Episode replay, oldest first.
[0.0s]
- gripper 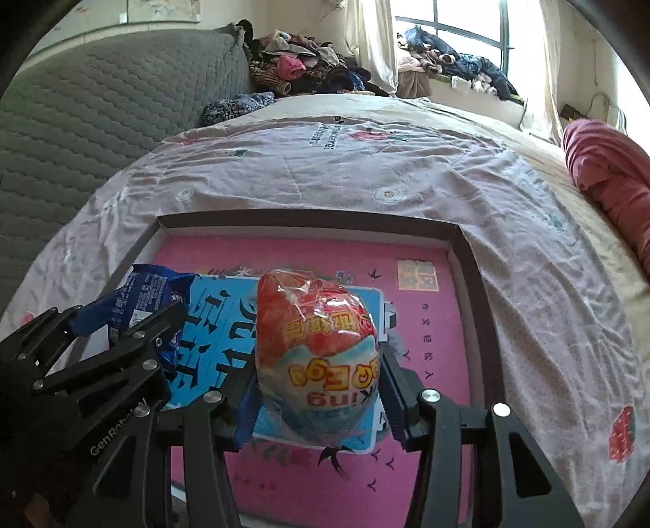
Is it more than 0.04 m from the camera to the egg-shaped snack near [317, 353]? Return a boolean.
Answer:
true
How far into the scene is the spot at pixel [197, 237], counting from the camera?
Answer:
The spot at pixel [197, 237] sits about 0.234 m away.
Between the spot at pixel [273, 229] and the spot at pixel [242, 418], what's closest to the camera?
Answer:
Looks like the spot at pixel [242, 418].
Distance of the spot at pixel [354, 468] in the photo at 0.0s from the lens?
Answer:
It's about 0.106 m away.
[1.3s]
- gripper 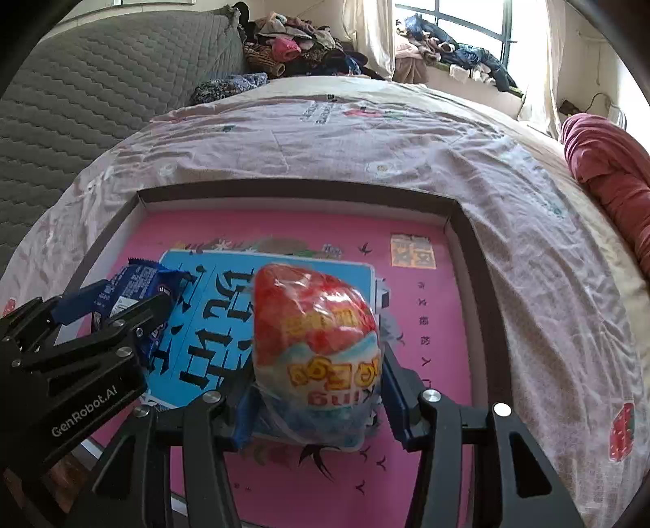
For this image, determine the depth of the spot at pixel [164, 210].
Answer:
Its depth is about 0.207 m.
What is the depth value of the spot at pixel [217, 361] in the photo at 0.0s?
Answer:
0.152 m.
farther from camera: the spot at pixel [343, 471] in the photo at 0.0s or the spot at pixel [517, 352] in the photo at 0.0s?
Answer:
the spot at pixel [517, 352] in the photo at 0.0s
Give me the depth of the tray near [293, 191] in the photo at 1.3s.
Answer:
The camera is 0.188 m from the tray near [293, 191] in the photo at 1.3s.
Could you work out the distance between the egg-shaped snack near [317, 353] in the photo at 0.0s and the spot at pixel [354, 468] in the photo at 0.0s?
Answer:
Best guess: 0.082 m.
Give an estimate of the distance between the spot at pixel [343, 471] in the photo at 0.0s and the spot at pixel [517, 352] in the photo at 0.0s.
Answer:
Estimated: 0.145 m.
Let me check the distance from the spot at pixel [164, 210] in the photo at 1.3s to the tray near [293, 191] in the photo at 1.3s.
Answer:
Around 0.137 m.
